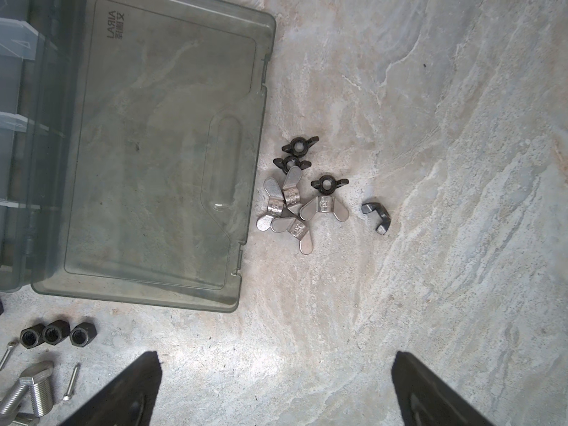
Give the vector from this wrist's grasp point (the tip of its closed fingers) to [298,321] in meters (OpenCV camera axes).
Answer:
(0.021, 0.061, 0.177)

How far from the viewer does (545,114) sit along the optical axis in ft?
0.951

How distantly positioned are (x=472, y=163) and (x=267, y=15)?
0.278 meters

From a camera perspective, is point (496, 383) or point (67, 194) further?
point (496, 383)

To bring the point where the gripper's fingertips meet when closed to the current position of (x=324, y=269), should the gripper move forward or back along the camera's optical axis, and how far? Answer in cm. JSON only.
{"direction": "forward", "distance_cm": 18.1}

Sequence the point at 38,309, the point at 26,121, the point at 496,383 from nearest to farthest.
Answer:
the point at 26,121 → the point at 38,309 → the point at 496,383

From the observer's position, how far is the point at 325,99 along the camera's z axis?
10.92 inches

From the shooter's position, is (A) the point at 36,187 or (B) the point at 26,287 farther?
(B) the point at 26,287

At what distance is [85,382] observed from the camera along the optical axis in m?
0.254

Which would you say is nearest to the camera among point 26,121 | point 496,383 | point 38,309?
point 26,121

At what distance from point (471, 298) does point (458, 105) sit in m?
0.206

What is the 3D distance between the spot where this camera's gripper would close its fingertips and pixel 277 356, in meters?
0.201

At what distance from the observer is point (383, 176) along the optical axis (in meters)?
0.278

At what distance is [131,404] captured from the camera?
2.76 inches

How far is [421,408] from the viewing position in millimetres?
73

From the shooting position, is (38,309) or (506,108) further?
(506,108)

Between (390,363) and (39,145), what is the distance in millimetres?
425

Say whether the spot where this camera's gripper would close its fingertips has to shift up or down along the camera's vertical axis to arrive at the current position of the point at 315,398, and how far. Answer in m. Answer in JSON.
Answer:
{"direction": "down", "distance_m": 0.145}

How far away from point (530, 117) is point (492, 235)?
13.1 centimetres

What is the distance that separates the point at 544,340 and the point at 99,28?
1.973 feet

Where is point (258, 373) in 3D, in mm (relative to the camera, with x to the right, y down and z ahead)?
(-29, 173, 264)

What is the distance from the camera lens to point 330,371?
26.8 cm

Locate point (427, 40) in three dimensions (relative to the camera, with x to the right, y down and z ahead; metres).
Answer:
(0.161, -0.179, 0.286)

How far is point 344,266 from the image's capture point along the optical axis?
27.3 cm

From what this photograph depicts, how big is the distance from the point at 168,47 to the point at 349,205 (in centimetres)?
25.9

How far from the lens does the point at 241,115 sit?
271 mm

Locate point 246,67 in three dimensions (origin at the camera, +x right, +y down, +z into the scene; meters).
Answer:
(-0.042, -0.150, 0.273)
